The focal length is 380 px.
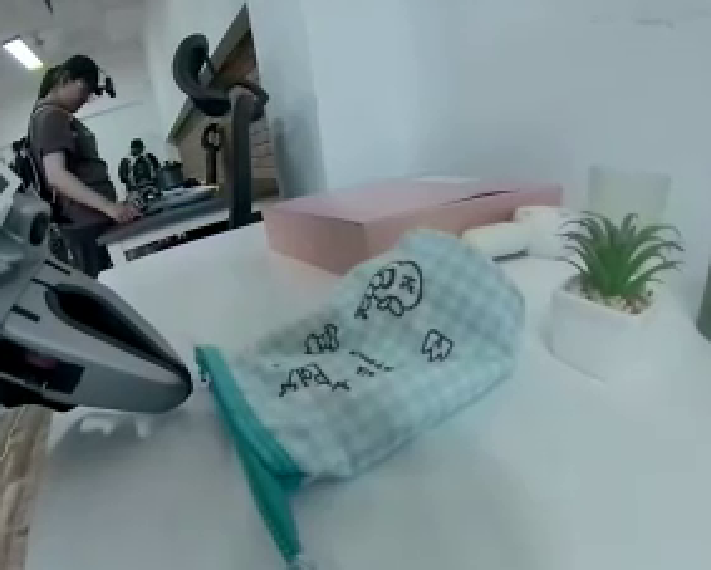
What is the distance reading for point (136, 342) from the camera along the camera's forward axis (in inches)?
8.03

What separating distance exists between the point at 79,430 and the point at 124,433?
41 mm

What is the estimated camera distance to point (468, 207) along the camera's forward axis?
1.304 feet

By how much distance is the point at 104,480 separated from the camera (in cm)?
15.6

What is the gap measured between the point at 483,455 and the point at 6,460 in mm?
1757

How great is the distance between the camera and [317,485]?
5.79 inches

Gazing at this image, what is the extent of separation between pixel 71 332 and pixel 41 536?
0.10 metres

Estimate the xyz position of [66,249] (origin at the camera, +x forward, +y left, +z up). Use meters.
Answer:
(1.344, 1.142, 0.209)

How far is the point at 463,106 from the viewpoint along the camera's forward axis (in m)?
0.74

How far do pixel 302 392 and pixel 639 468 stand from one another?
6.53 inches

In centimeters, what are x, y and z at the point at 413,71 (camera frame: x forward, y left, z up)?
(83.0, -12.4, 46.9)

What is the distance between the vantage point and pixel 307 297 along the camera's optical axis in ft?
1.17

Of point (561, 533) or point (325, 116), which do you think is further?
point (325, 116)

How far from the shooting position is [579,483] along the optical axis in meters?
0.13

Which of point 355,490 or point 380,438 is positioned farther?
point 380,438

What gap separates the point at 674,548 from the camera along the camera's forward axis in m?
0.10

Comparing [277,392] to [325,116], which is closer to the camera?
[277,392]

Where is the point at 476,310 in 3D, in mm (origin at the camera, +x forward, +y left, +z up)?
(196, -63, -11)

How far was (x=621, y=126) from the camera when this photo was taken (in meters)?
0.47

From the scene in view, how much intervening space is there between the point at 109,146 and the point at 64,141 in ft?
9.73

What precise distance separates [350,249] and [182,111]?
11.155 ft

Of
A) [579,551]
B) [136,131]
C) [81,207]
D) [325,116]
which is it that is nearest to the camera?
[579,551]

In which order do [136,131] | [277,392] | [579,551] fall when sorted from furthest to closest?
[136,131]
[277,392]
[579,551]
